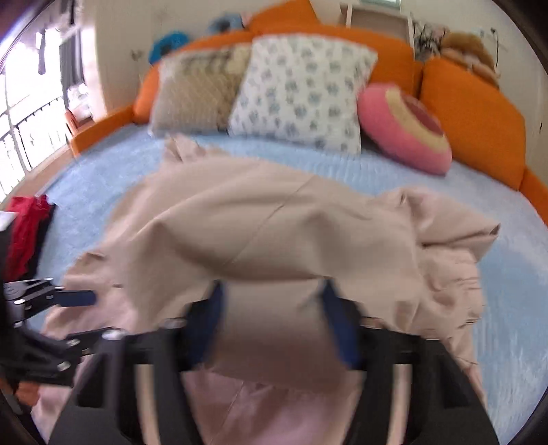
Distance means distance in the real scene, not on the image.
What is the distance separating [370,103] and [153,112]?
74.5cm

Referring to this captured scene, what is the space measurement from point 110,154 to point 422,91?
1250 mm

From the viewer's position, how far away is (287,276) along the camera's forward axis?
0.12m

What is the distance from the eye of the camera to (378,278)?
14.3 cm

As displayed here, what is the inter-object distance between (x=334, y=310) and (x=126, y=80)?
1.66m

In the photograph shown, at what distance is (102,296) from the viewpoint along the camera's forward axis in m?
0.19

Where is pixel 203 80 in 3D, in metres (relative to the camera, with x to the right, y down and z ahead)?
(-0.230, -0.484, 0.542)

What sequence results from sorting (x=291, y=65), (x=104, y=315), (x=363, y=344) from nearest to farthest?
(x=363, y=344), (x=104, y=315), (x=291, y=65)

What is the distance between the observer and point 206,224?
11.7cm

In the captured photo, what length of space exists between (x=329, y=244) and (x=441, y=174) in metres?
0.57

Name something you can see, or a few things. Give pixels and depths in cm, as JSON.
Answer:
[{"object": "garment", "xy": [274, 219], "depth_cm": 12.2}, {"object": "round pink cushion", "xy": [404, 127], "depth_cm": 41.9}]

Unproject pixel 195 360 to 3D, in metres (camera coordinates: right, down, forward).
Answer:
(-0.029, 0.049, 0.063)

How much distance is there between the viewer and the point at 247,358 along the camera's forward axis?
98 millimetres

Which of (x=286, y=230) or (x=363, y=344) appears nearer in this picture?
(x=363, y=344)

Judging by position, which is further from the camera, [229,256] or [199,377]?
[199,377]

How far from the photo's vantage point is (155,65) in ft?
2.50

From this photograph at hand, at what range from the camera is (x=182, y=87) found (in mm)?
550

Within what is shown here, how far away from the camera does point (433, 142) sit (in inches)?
15.89
